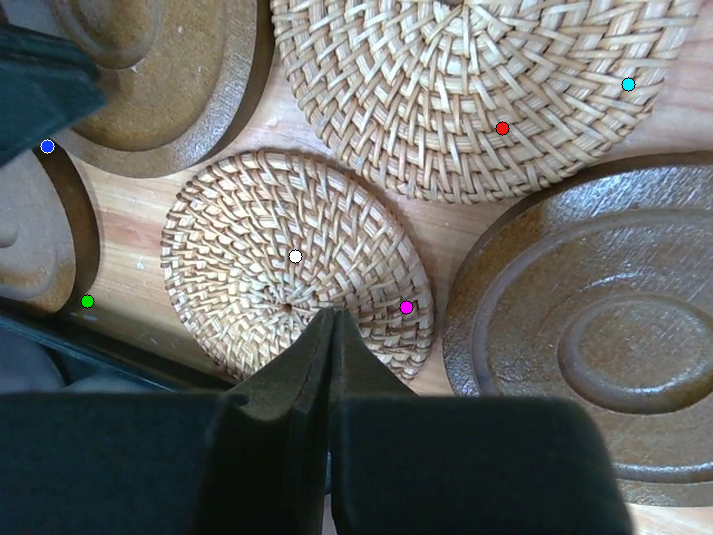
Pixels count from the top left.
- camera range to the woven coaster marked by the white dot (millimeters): 152
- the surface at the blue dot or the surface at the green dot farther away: surface at the green dot
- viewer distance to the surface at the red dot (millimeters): 113
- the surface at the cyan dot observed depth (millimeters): 96
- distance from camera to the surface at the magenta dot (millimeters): 144
